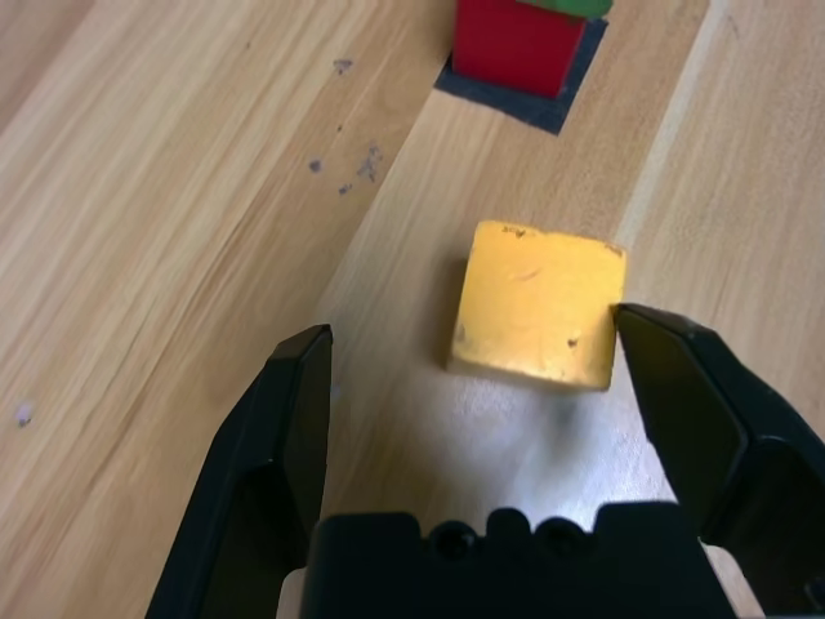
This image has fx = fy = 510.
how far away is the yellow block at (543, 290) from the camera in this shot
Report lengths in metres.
0.129

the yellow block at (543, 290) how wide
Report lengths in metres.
0.038

